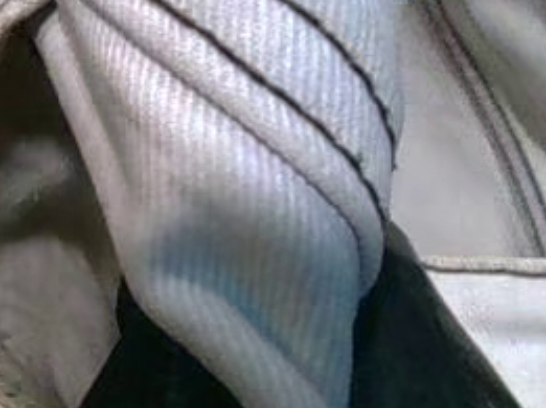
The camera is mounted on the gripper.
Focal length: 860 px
Measured from the camera, the denim near (235, 88) is 0.060 meters away.
The denim near (235, 88) and point (162, 3) sit about 0.010 meters from each other.
In the real scene, point (124, 116) and point (130, 34) are separated by 0.006 meters, point to point.
In the real scene, point (172, 168) and point (342, 392) are separated by 0.020 meters, point to point.
Seen from the camera, point (342, 392) lies at a depth of 0.062 meters.
The camera sees point (124, 116) at a depth of 0.065 meters.
Point (172, 168) is at a depth of 0.060 meters.
